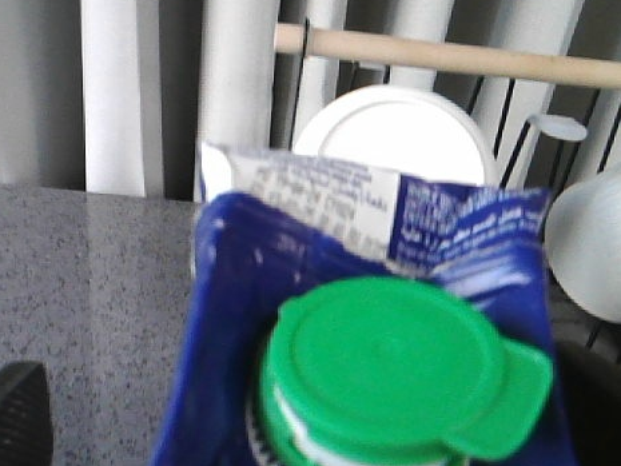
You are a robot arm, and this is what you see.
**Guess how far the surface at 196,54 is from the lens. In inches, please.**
18.3 in

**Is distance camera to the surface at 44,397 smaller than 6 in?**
yes

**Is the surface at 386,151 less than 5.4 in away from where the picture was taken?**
no

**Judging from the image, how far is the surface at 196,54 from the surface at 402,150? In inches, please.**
10.2 in

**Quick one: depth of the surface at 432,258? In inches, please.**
4.5 in

